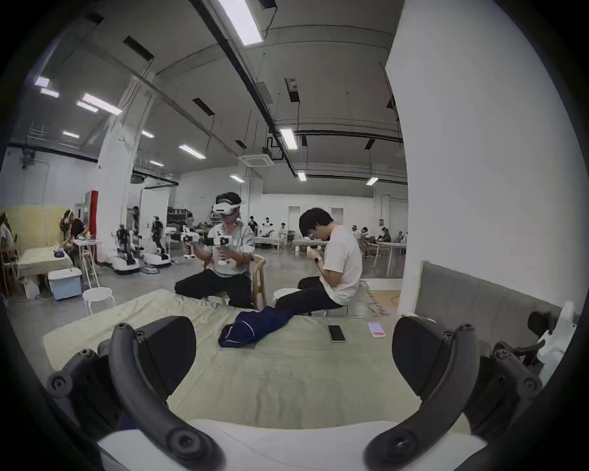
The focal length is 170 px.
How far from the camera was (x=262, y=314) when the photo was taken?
0.908m

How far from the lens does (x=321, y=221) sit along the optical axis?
1259 millimetres

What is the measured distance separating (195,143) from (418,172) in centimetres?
910.4

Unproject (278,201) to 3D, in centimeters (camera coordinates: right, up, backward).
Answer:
(-84.6, 180.5, -888.3)

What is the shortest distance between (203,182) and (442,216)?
10.672 meters

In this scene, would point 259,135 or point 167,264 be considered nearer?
point 167,264

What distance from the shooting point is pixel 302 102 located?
4854 mm

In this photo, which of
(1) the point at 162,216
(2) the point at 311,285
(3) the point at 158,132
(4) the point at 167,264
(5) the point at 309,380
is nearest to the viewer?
(5) the point at 309,380

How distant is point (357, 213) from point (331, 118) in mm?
4768

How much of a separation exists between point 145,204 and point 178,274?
8.408 feet

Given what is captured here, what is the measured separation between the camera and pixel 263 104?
3.081m

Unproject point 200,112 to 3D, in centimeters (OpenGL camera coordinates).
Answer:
(-359.6, 474.5, -494.2)

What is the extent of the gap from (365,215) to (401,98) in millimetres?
7675

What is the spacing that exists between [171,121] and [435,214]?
8.381 metres

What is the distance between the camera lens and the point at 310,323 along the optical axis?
92.8 centimetres

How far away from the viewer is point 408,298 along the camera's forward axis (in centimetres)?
122.1

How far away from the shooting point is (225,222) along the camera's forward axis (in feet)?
4.514

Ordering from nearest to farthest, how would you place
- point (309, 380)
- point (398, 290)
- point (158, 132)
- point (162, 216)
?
point (309, 380)
point (398, 290)
point (162, 216)
point (158, 132)

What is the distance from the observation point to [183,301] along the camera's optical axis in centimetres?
100.3

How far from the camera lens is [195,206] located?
29.171 feet

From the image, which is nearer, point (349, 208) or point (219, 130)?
point (219, 130)

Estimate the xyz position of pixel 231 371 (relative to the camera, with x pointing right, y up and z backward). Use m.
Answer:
(-0.237, -0.507, -0.497)

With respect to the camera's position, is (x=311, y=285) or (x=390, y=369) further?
(x=311, y=285)
